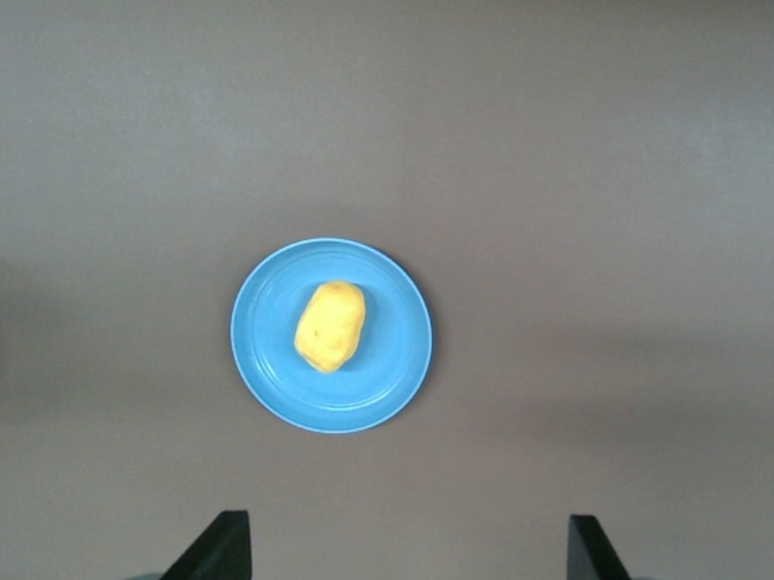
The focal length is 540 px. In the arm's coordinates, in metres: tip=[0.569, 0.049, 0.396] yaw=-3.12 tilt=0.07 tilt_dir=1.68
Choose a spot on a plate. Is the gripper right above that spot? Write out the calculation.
Plate: at (355, 397)
Going straight down, the gripper lands at: (433, 315)
Offset right in the image: about -0.083 m
Offset up in the image: about -0.085 m
Image right, in the arm's axes = (cos(yaw), sin(yaw)) = (cos(-3.12), sin(-3.12)) = (-1.000, -0.022)
Image up, in the arm's axes = (-sin(yaw), cos(yaw)) = (0.022, -1.000)
Move = offset right * image right + offset up * image up = -0.083 * (-1.000, -0.022) + (-0.085) * (0.022, -1.000) = (0.081, 0.087) m
New position = tip + move = (0.569, 0.049) + (0.081, 0.087) = (0.650, 0.136) m
Length of the move = sqrt(0.081^2 + 0.087^2) = 0.119 m
Lined up (within 0.02 m)? 0.119 >= 0.02, so no
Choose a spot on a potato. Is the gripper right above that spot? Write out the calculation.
Potato: at (327, 334)
Going straight down, the gripper lands at: (433, 315)
Offset right in the image: about -0.098 m
Offset up in the image: about -0.010 m
Image right, in the arm's axes = (cos(yaw), sin(yaw)) = (cos(-3.12), sin(-3.12)) = (-1.000, -0.022)
Image up, in the arm's axes = (-sin(yaw), cos(yaw)) = (0.022, -1.000)
Move = offset right * image right + offset up * image up = -0.098 * (-1.000, -0.022) + (-0.010) * (0.022, -1.000) = (0.098, 0.012) m
New position = tip + move = (0.569, 0.049) + (0.098, 0.012) = (0.667, 0.061) m
Length of the move = sqrt(0.098^2 + 0.012^2) = 0.099 m
Lined up (within 0.02 m)? 0.099 >= 0.02, so no
